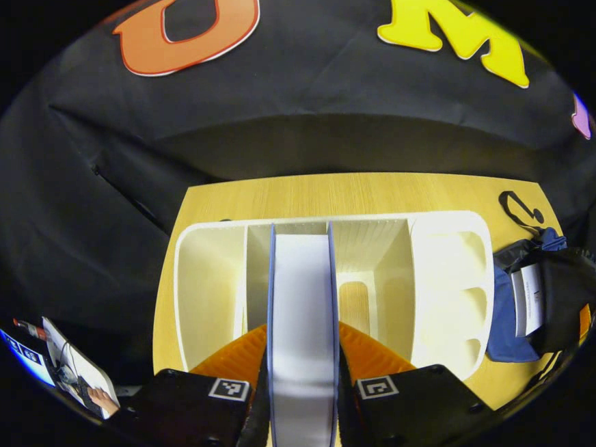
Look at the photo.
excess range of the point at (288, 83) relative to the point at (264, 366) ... 4.5 inches.
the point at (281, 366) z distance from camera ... 3.7 inches.
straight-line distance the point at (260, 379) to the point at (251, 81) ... 11.8 inches.
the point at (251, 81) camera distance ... 7.9 inches.
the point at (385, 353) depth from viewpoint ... 3.6 inches.
